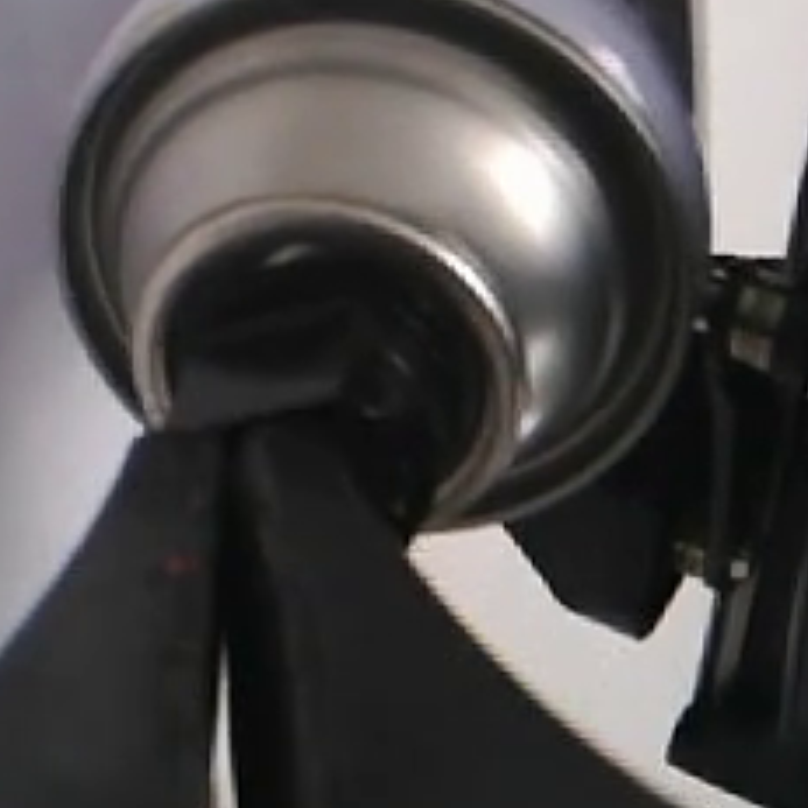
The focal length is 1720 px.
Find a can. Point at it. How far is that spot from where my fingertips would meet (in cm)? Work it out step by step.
Where the fingertips would meet: at (238, 622), depth ≈ 12.0 cm
Can: at (410, 57), depth ≈ 14.2 cm
Ahead = object depth - fingertip depth = 14.2 - 12.0 = 2.2 cm
Right of the fingertips ≈ 1.5 cm
Down from the fingertips ≈ -4.1 cm
Distance = sqrt(ahead^2 + right^2 + down^2) = sqrt(2.2^2 + 1.5^2 + (-4.1)^2) = 4.9 cm
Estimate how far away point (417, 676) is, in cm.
8.3
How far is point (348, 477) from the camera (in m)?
0.107
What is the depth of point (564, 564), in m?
0.210
